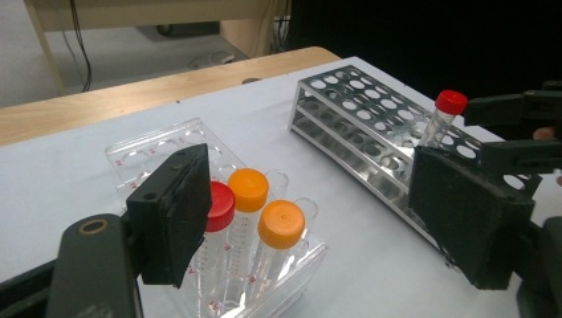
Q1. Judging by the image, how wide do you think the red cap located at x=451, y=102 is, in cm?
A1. 2.0

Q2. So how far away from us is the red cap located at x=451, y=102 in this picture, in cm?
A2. 22.1

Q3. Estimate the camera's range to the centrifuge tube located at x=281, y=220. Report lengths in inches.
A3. 5.2

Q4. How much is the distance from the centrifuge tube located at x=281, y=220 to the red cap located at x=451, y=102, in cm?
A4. 17.5

